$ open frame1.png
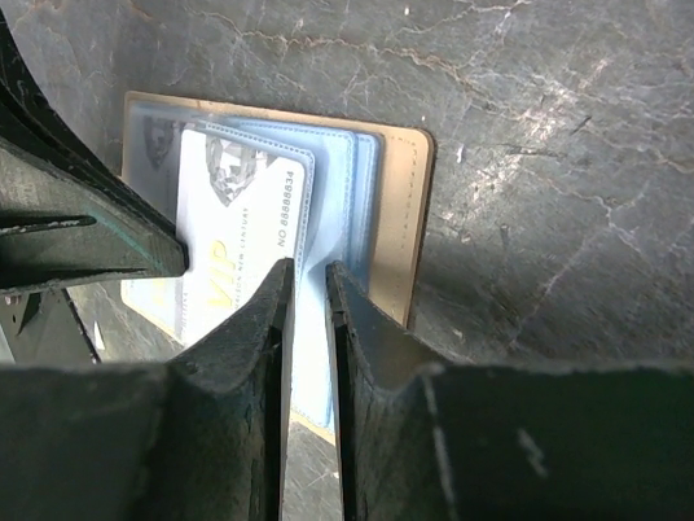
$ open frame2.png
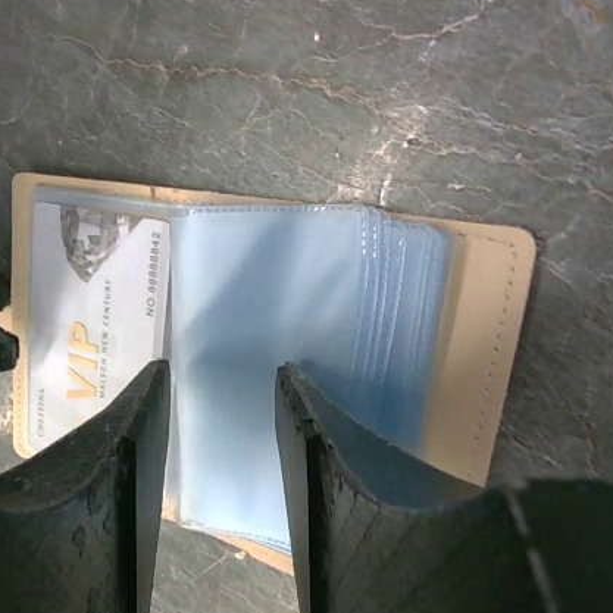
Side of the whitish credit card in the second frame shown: left.
